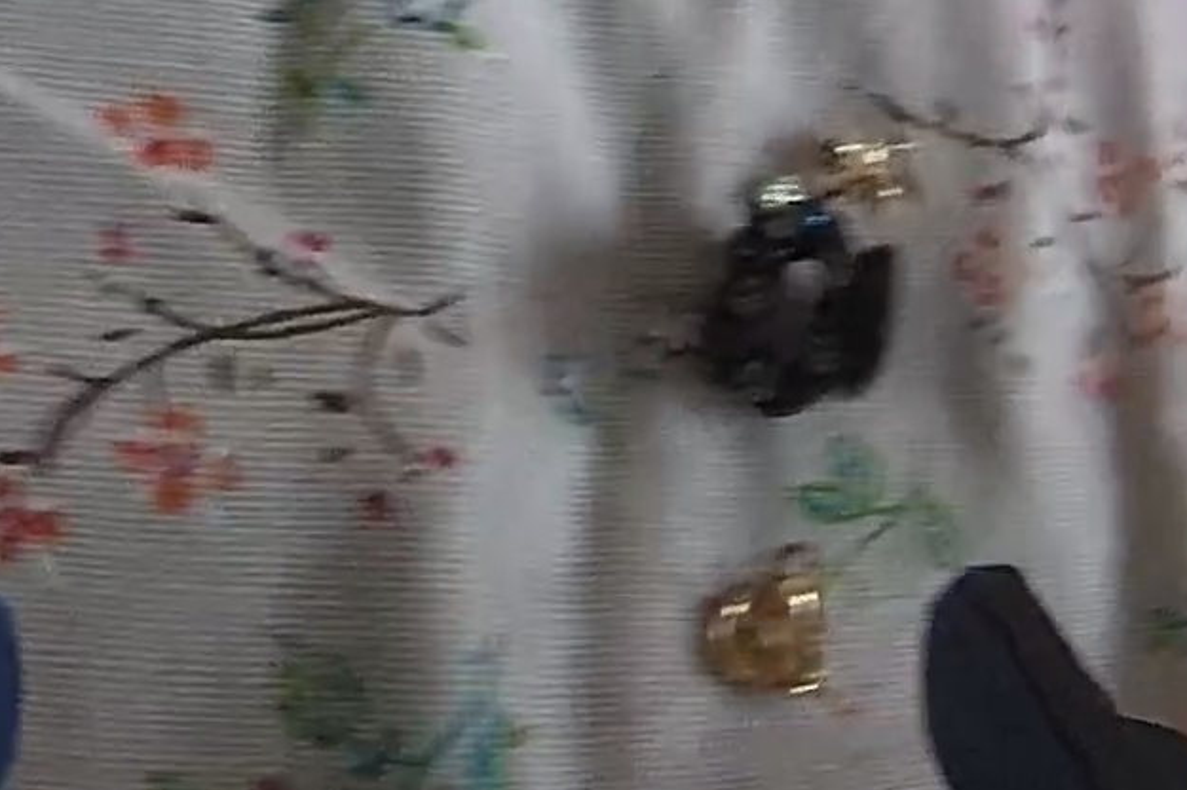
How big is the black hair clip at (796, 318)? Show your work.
True span ~ 2.5 cm
Endpoints: (762, 415), (836, 208)
Apparent span = sqrt((836 - 762)**2 + (415 - 208)**2) = 220 px
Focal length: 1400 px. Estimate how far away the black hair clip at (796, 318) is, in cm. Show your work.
Distance = focal length * true span / apparent span = 1400 * 2.5 / 220 = 15.9 cm
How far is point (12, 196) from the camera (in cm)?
14.0
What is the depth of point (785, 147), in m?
0.165
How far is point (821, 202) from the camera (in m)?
0.163
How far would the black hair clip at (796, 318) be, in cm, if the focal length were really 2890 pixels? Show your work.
Distance = focal length * true span / apparent span = 2890 * 2.5 / 220 = 32.8 cm
